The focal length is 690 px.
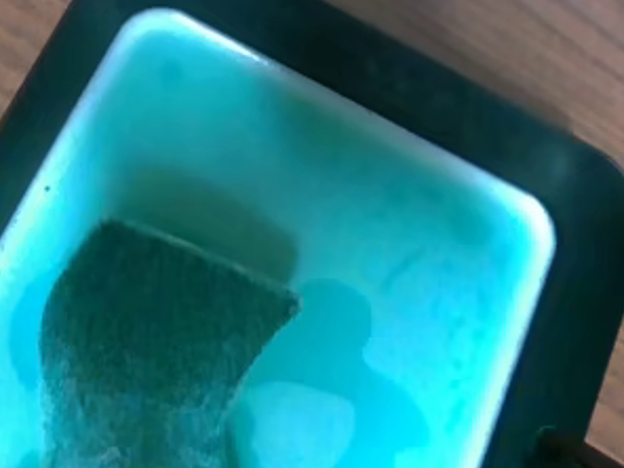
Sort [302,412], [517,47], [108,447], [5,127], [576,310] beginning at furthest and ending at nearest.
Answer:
1. [517,47]
2. [576,310]
3. [302,412]
4. [5,127]
5. [108,447]

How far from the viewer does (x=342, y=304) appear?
9.05 inches

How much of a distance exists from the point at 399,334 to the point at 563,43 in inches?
5.34

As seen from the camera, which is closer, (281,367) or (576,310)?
(281,367)

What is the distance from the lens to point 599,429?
256mm

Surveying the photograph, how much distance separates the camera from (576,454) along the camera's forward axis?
0.087 meters

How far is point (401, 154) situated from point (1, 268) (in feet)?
0.452

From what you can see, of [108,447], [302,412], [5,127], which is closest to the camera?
[108,447]

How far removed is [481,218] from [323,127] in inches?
2.53

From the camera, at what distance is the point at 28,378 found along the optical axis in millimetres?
198

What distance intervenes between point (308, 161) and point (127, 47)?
0.071m

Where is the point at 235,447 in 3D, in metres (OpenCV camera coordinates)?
(-0.024, 0.066, 0.213)

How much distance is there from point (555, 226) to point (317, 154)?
89 mm

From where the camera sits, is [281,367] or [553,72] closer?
[281,367]

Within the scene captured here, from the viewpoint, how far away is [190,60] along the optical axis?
22.6 cm

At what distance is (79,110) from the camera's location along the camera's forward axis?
214 millimetres

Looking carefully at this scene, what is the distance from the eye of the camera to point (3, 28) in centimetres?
21.6

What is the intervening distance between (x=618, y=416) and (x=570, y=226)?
0.072 meters

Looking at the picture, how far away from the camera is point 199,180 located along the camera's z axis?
0.223 m

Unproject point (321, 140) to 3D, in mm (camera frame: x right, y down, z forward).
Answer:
(3, -32, 235)

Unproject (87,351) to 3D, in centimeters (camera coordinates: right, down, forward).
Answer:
(-6.0, 3.1, 17.9)

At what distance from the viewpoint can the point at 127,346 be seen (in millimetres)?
180

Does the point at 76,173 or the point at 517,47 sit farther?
the point at 517,47
